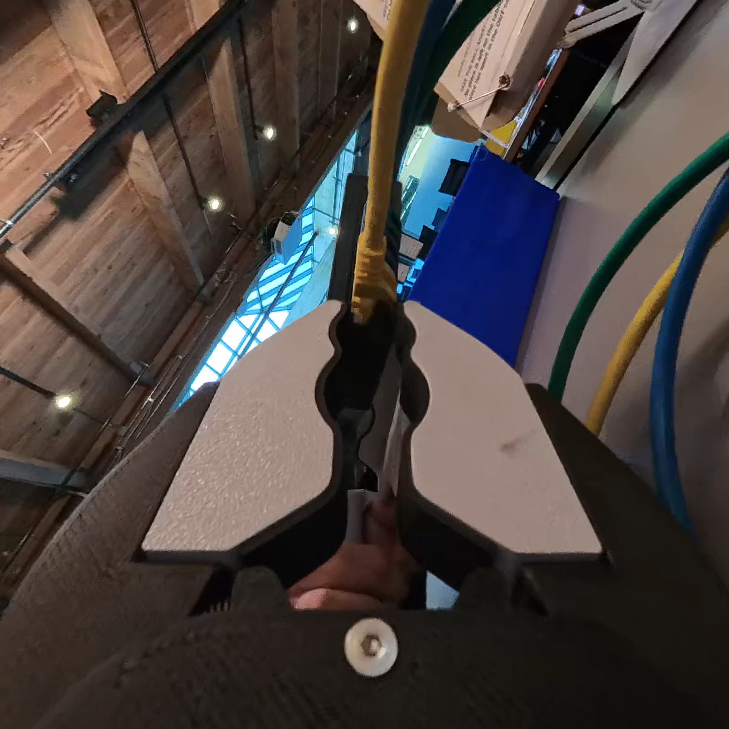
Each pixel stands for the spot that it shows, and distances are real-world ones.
**Question:** Between the spot at (112, 300) and the spot at (18, 433), how far is it?
**Answer:** It comes to 55.8 inches.

**Question:** Give me the depth of the spot at (283, 15).
**Answer:** 180.0 inches from the camera.

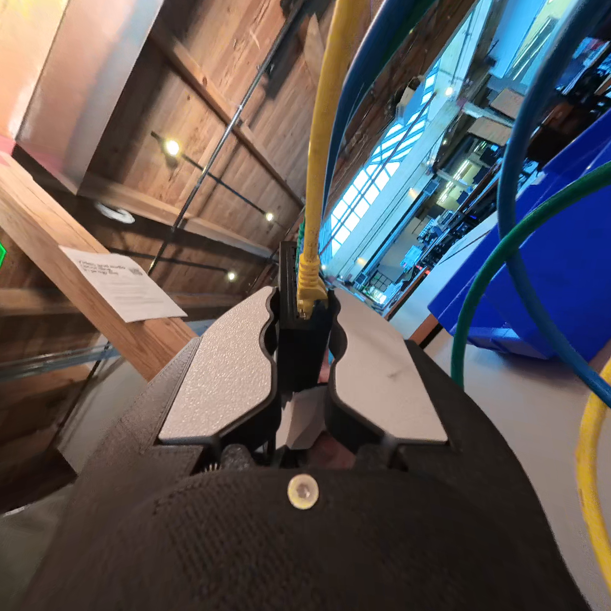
**Question:** Between the spot at (530, 103) and the spot at (299, 354), how far is it?
**Answer:** It comes to 4.8 inches.

**Question:** Give me the depth of the spot at (113, 139).
**Answer:** 88.7 inches from the camera.

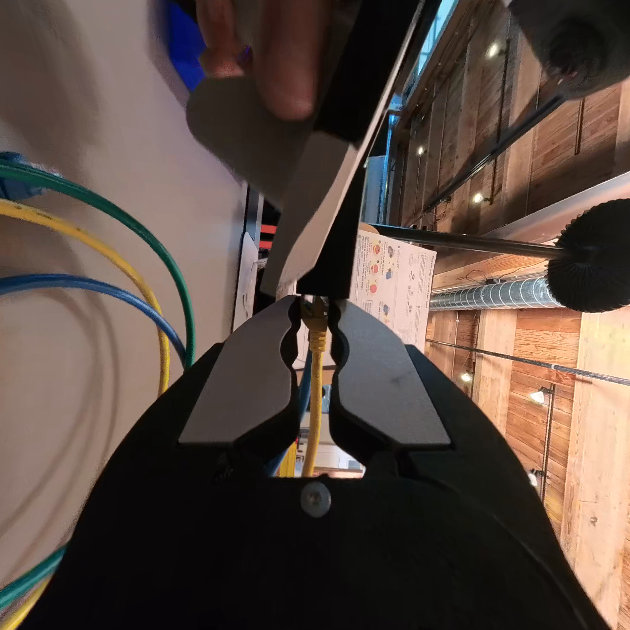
**Question:** Between the spot at (487, 598) and the spot at (46, 167), how far is it?
**Answer:** It comes to 8.4 inches.

**Question:** Give me the depth of the spot at (323, 136).
**Answer:** 3.0 inches from the camera.

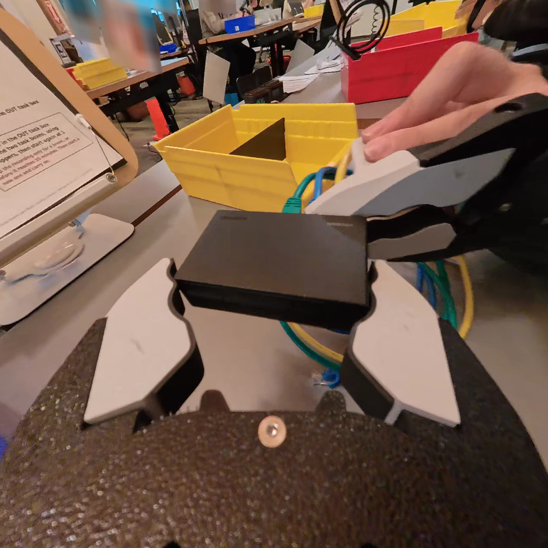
**Question:** Between the spot at (505, 61) and the spot at (211, 243), how far is it?
**Answer:** It comes to 6.8 inches.

**Question:** Give me the depth of the spot at (122, 173).
**Answer:** 13.9 inches from the camera.

